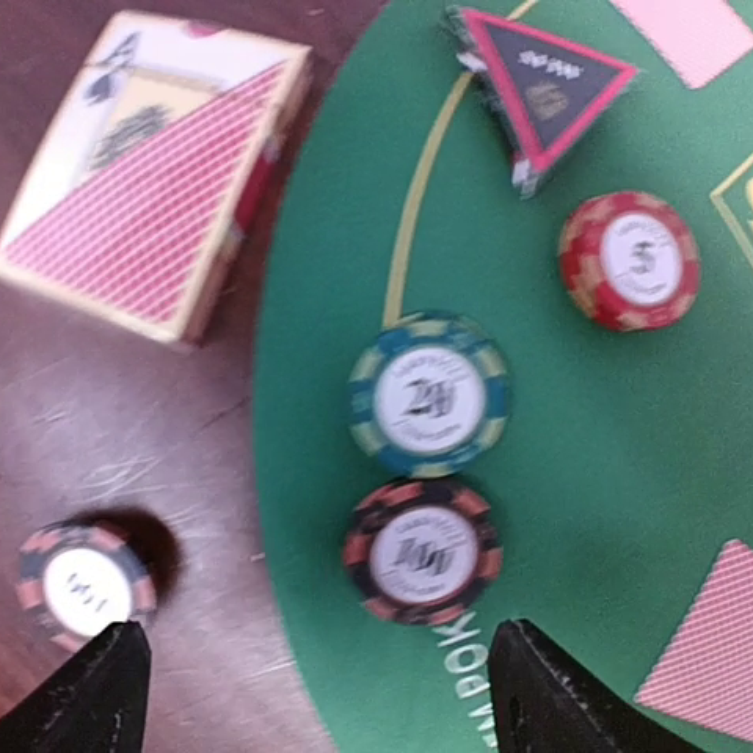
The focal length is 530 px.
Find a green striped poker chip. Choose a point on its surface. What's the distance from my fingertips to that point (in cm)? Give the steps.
Where the fingertips would meet: pixel (319, 657), depth ≈ 9.2 cm
Green striped poker chip: pixel (430, 385), depth ≈ 13.2 cm
Ahead = object depth − fingertip depth = 13.2 − 9.2 = 4.0 cm
Right of the fingertips ≈ 2.9 cm
Down from the fingertips ≈ -5.1 cm
Distance = √(ahead² + right² + down²) = √(4.0² + 2.9² + (-5.1)²) = 7.1 cm
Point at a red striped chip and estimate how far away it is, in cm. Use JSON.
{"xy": [628, 250], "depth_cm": 12.7}
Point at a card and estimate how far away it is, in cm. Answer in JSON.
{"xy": [698, 35], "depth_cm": 14.2}
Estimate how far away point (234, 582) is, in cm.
14.4
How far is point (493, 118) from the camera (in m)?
0.145
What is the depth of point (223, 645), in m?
0.144
